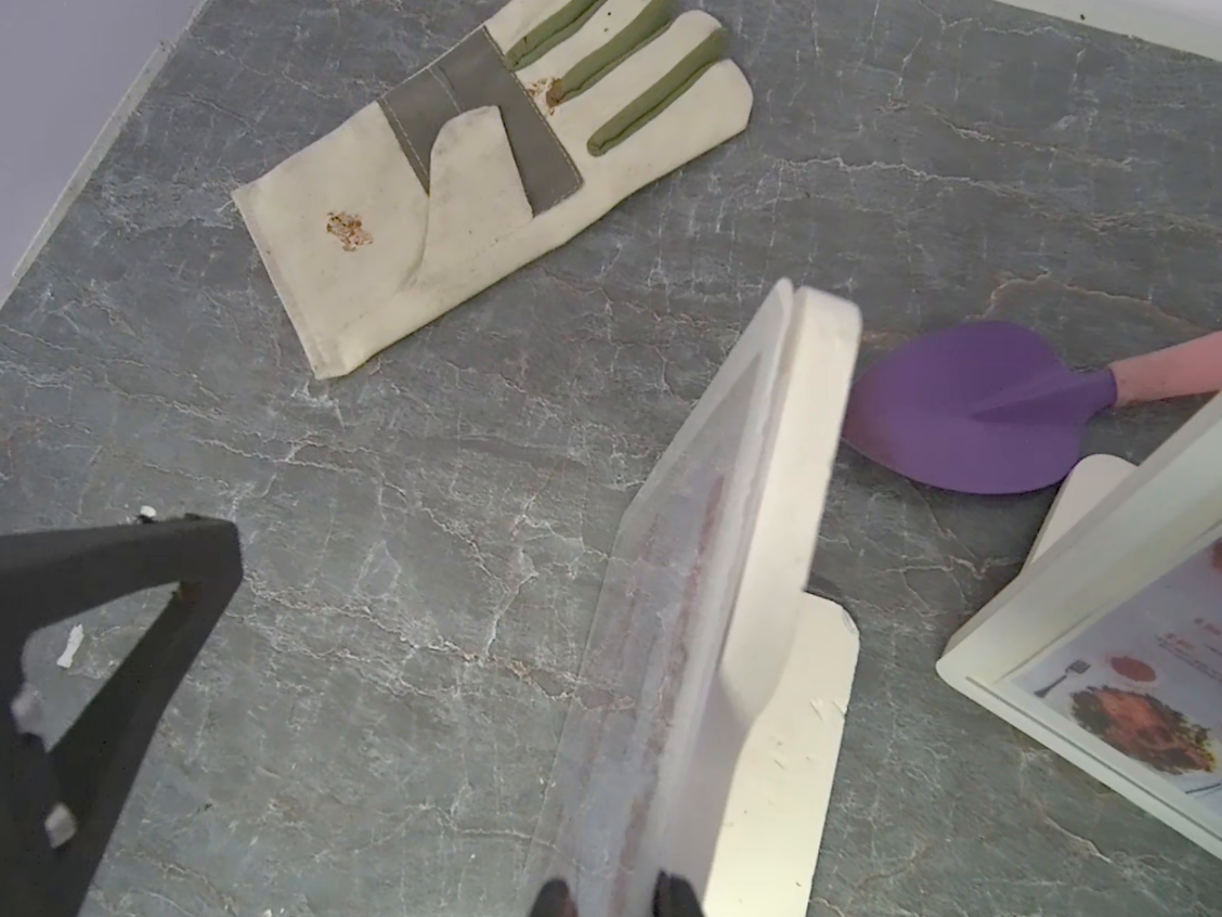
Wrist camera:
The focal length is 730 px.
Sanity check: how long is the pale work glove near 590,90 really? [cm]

25.3 cm

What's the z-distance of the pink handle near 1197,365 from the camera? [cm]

28.1 cm

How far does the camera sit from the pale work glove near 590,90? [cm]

37.3 cm

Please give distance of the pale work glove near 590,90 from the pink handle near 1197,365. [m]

0.294 m

